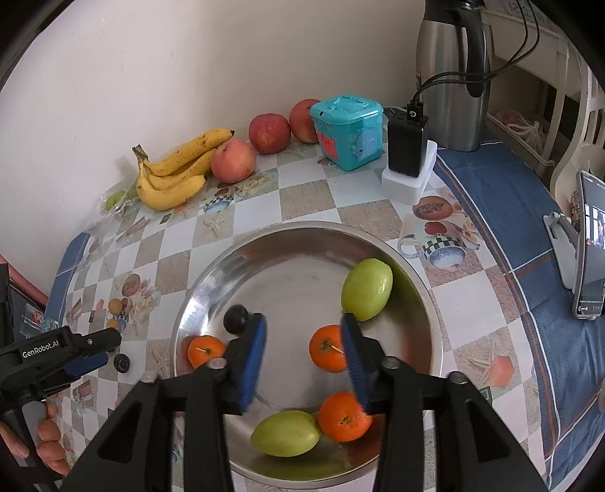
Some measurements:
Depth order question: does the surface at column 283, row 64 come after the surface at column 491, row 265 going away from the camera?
yep
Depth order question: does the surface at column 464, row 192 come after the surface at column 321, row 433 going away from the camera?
yep
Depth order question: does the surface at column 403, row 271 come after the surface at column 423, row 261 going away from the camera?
nope
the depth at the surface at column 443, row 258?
0.201 metres.
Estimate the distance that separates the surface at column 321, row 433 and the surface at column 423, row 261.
0.182 metres
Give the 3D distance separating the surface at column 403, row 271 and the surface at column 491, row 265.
Estimated: 0.115 metres.
